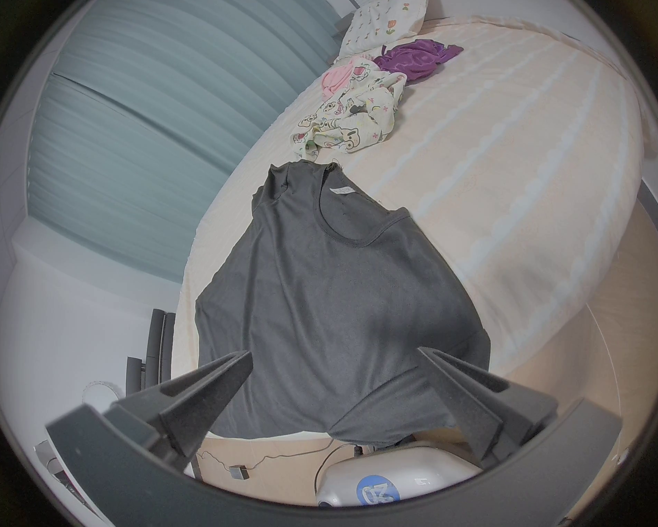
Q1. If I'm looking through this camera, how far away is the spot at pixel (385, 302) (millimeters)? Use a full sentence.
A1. The distance from the camera to the spot at pixel (385, 302) is 164 millimetres.

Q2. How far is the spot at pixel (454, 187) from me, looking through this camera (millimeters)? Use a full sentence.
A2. The estimated depth of the spot at pixel (454, 187) from the camera is 156 millimetres.

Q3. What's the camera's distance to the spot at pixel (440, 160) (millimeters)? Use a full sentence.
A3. The distance from the camera to the spot at pixel (440, 160) is 175 millimetres.

